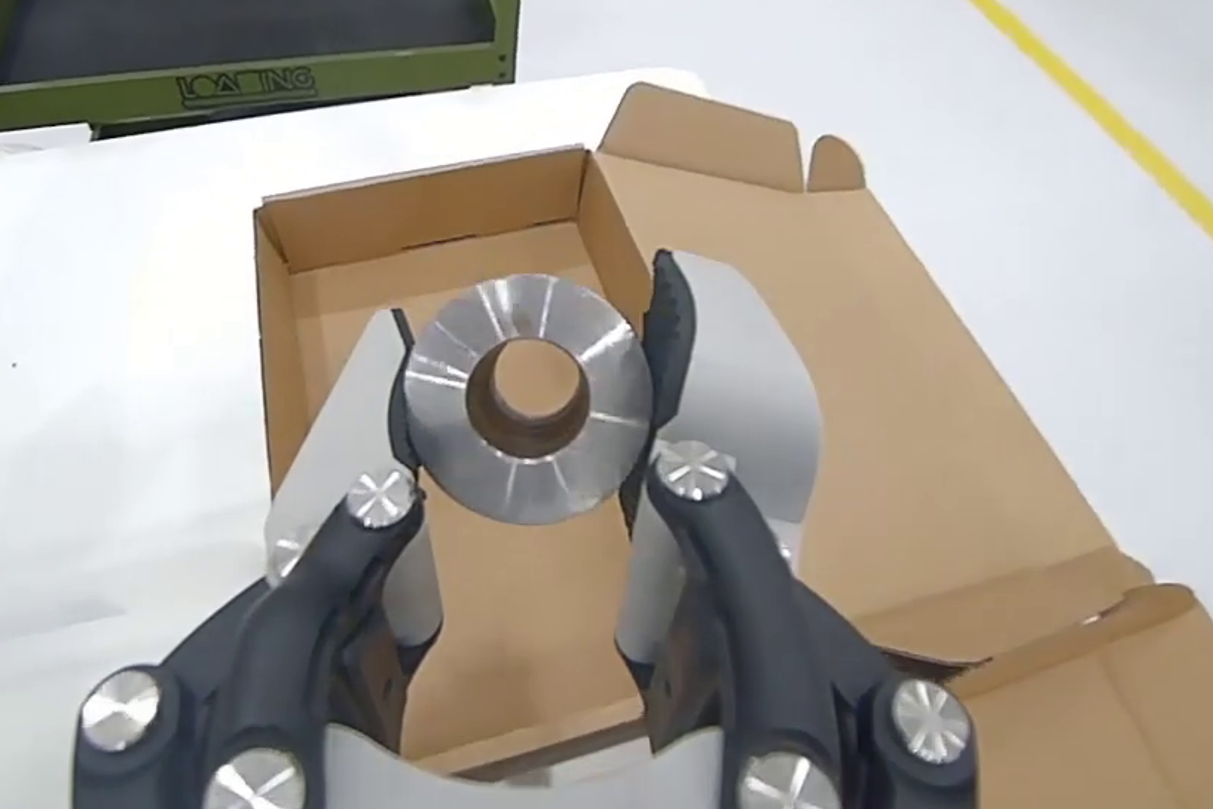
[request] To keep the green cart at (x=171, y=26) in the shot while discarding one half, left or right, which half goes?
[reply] Right.
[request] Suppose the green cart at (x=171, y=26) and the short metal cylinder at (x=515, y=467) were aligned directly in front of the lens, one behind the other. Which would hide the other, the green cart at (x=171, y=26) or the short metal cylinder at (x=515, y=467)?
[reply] The short metal cylinder.
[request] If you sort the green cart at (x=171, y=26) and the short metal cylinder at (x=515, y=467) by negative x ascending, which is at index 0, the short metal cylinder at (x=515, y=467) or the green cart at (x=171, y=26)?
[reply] The short metal cylinder.
